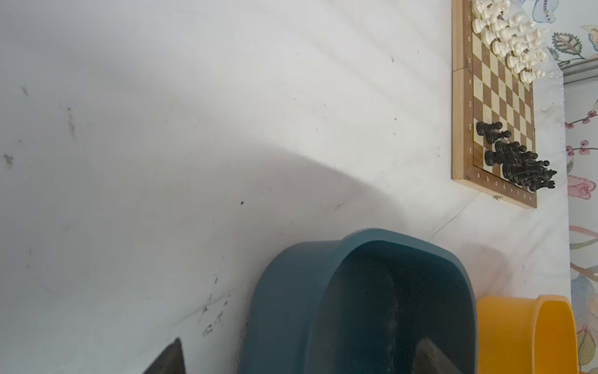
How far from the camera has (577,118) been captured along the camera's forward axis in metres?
0.761

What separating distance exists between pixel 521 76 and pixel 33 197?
58.6 centimetres

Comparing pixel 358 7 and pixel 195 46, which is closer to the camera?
pixel 195 46

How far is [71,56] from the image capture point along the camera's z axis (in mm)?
145

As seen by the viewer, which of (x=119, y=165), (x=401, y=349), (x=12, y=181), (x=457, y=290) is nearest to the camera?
(x=12, y=181)

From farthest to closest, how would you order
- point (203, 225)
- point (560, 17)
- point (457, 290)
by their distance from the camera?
point (560, 17)
point (457, 290)
point (203, 225)

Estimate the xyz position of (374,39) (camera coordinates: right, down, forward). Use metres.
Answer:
(0.067, -0.123, 0.288)

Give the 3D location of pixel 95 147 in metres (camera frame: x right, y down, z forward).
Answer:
(-0.092, -0.017, 0.150)

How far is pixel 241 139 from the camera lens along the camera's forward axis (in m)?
0.198

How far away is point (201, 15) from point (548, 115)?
69.8cm

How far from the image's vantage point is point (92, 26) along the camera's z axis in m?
0.151

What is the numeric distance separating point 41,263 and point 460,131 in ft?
1.224

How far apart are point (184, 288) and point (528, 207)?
0.517 metres

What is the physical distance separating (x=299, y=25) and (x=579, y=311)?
2.691 ft

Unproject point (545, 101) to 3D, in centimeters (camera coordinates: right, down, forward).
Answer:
(47.3, -15.4, 62.3)

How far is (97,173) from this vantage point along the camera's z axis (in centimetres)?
15.0

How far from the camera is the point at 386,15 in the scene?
30.1cm

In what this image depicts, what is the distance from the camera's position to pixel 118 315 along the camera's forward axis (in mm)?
153

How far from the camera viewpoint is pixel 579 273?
2.303 feet

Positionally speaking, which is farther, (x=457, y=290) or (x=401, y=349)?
(x=401, y=349)

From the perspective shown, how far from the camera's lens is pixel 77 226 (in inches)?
5.69

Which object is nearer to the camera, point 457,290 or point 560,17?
point 457,290

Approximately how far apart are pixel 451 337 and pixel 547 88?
2.010 feet
